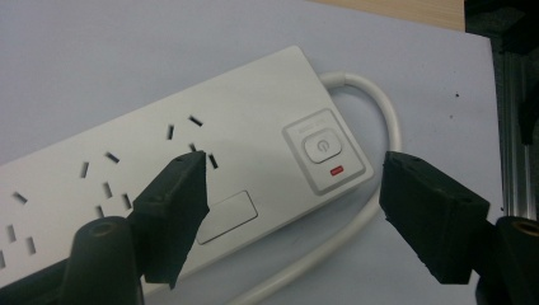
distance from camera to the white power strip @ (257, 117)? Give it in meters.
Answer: About 0.142 m
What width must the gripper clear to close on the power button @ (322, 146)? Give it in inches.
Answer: About 0.7 in
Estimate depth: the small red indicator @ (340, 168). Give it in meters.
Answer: About 0.133 m
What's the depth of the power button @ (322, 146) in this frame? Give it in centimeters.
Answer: About 13.6 cm
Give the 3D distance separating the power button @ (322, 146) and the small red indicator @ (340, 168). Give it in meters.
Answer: About 0.013 m
